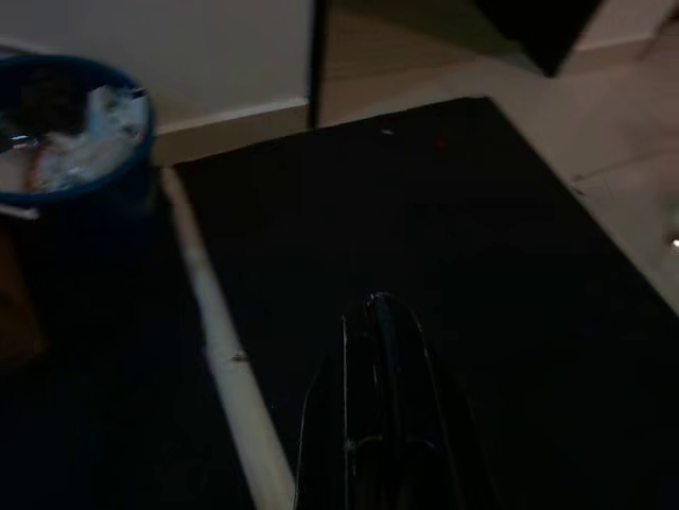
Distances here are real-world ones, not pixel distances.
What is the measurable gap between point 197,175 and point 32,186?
348mm

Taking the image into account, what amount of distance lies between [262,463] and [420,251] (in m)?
0.493

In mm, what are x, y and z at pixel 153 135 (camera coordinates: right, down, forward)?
(-282, -174, 650)

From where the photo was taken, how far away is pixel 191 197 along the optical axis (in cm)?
91.0

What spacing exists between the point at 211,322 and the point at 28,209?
334mm

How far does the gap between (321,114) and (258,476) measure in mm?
819

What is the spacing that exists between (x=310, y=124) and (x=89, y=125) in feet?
1.677

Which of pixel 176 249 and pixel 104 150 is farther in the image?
pixel 176 249

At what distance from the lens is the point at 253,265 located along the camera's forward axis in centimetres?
84.7

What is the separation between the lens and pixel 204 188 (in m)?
0.926

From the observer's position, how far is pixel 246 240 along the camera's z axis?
0.873 meters

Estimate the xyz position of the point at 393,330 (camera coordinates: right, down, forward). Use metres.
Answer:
(0.008, 0.013, 0.068)

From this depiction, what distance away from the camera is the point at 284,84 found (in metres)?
0.929

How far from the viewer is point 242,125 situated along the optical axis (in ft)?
3.127

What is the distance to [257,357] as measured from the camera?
29.70 inches

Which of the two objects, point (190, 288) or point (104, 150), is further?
point (190, 288)

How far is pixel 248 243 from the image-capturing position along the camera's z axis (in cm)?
86.9

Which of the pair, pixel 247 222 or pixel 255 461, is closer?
pixel 255 461

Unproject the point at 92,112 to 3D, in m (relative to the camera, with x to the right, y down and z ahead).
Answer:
(-0.376, -0.211, 0.653)

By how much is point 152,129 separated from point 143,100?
5.2 centimetres

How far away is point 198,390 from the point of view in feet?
2.349
